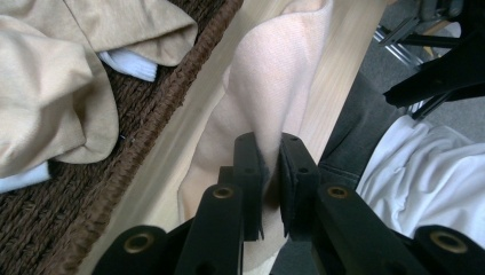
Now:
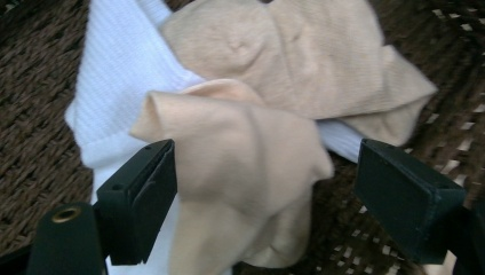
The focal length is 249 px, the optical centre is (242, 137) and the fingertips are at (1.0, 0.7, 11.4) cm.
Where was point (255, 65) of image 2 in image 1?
[35, 9]
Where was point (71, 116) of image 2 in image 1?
out of view
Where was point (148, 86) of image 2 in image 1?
out of view
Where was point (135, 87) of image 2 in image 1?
out of view
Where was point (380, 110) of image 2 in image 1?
[148, 37]
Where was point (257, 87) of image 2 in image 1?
[44, 27]
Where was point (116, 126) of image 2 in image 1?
out of view
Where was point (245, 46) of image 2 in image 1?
out of view
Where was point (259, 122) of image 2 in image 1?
[30, 44]
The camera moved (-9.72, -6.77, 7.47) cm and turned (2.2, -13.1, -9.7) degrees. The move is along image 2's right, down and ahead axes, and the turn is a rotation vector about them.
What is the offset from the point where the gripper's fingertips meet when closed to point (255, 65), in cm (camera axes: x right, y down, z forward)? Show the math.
Same point in image 1: (35, 9)
Lens distortion: small
With the camera's turn undone = (35, 9) rotated by (-2.2, 13.1, 9.7) degrees = (139, 13)
Shift in x = 139 − 255 = -116 px
Pixels from centre = 139 − 242 = -103 px
Depth = (focal length × move right − pixels from centre × move ahead) / shift = (249 × (-9.72) − (-103) × 7.47) / (-116) = (-2420.28 − (-769.41)) / (-116) = -1650.87 / (-116) = 14.2 cm
Right of the camera = (x − centre x) × depth / focal length = (255 − 242) × 14.2 / 249 = 0.7 cm
Down from the camera = (y − centre y) × depth / focal length = (65 − 137) × 14.2 / 249 = -4.1 cm
Offset = (right, down, depth) − fingertips = (0.7, -4.1, 14.2) − (1.0, 0.7, 11.4) = (-0.3, -4.8, 2.8) cm
Between the fingers? no
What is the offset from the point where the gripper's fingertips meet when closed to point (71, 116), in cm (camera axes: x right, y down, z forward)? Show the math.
Same point in image 1: out of view, so can't triangulate
Estimated depth ≈ 13.6 cm
Right of the camera = (x − centre x) × depth / focal length = (71 − 242) × 13.6 / 249 = -9.3 cm
Down from the camera = (y − centre y) × depth / focal length = (116 − 137) × 13.6 / 249 = -1.1 cm
Offset = (right, down, depth) − fingertips = (-9.3, -1.1, 13.6) − (1.0, 0.7, 11.4) = (-10.3, -1.8, 2.2) cm
Between the fingers? no
